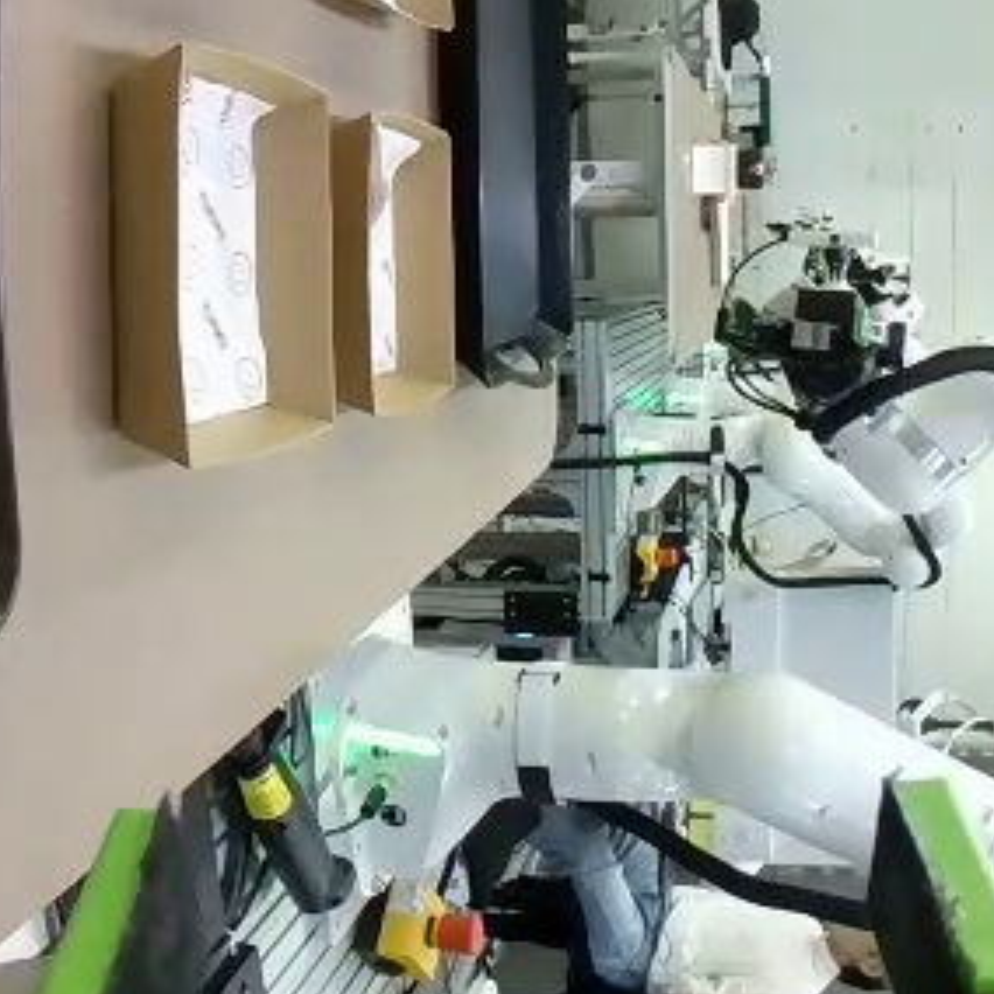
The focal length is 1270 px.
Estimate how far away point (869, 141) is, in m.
4.773
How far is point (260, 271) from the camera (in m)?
0.526
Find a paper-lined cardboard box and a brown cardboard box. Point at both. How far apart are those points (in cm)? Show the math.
Paper-lined cardboard box: pixel (222, 152), depth ~ 49.1 cm
Brown cardboard box: pixel (152, 299), depth ~ 41.0 cm
Gap in the image plane ~ 6.6 cm
Depth gap = 49.1 - 41.0 = 8.1 cm
Straight-line distance = sqrt(gap in the image plane**2 + depth gap**2) = sqrt(6.6**2 + 8.1**2) = 10.4 cm
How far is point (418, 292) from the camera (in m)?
0.723
